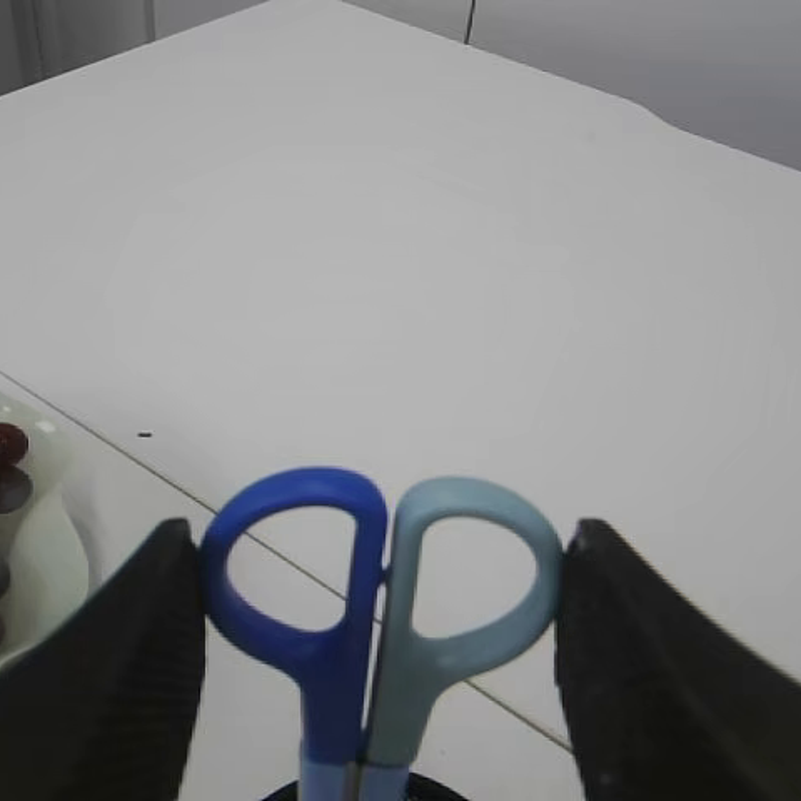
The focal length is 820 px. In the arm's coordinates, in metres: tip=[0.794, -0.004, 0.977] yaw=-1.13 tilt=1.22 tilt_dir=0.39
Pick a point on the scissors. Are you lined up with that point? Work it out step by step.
Scissors: pixel (351, 763)
Spot straight below the gripper: (377, 541)
Offset right in the picture: about 0.000 m
Offset up in the picture: about -0.019 m
Picture right, in the arm's axes = (cos(yaw), sin(yaw)) = (cos(-1.13), sin(-1.13)) = (0.427, -0.904)
Picture up, in the arm's axes = (-sin(yaw), cos(yaw)) = (0.904, 0.427)
Move = offset right * picture right + offset up * picture up = 0.000 * (0.427, -0.904) + (-0.019) * (0.904, 0.427) = (-0.017, -0.008) m
Target = tip + move = (0.794, -0.004) + (-0.017, -0.008) = (0.777, -0.012) m
Distance to move = sqrt((-0.017)^2 + (-0.008)^2) = 0.019 m
Lined up (within 0.02 m)? 0.019 < 0.02, so yes
